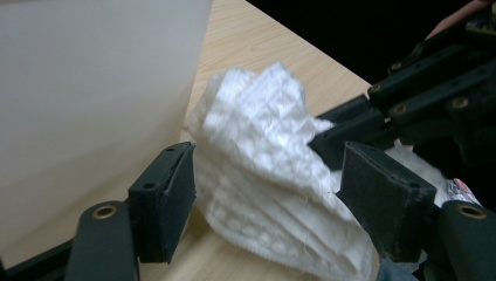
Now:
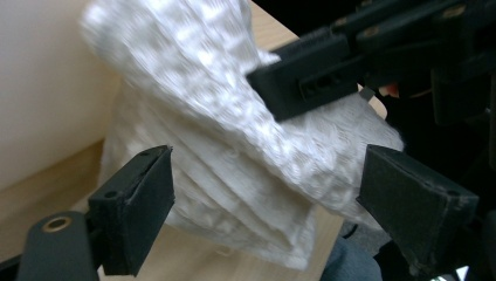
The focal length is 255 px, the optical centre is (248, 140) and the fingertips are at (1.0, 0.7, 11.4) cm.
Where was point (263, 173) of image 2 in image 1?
[325, 213]
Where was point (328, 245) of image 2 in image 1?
[376, 268]
